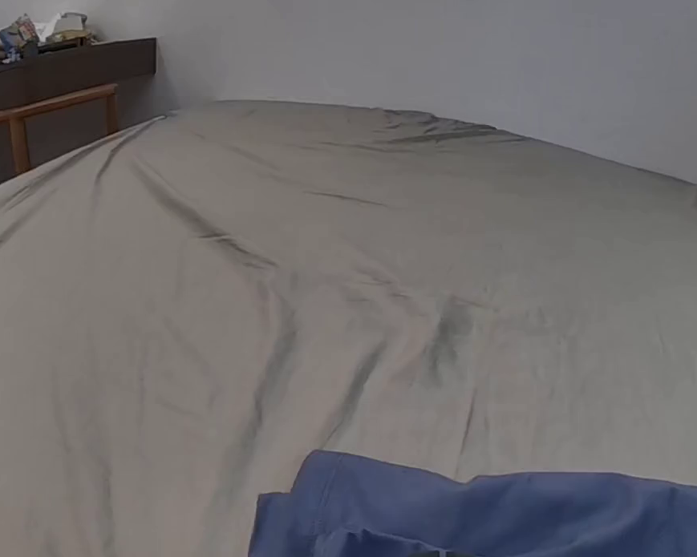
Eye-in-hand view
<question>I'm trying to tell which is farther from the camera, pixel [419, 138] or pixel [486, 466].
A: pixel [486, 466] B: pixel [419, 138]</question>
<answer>B</answer>
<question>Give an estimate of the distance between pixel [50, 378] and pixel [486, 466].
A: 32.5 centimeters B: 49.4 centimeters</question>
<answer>A</answer>
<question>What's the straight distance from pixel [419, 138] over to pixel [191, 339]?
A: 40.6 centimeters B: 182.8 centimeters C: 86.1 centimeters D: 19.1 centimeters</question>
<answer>C</answer>
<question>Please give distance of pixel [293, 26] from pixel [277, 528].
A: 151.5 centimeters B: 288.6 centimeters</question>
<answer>A</answer>
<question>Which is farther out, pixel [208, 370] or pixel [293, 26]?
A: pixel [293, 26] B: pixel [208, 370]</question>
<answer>A</answer>
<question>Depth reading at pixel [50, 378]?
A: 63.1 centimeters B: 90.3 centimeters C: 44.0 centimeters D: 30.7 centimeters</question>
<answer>D</answer>
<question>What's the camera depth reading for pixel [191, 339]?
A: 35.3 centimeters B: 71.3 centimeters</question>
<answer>A</answer>
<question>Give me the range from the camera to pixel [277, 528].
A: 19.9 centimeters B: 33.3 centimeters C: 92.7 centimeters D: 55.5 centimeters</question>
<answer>A</answer>
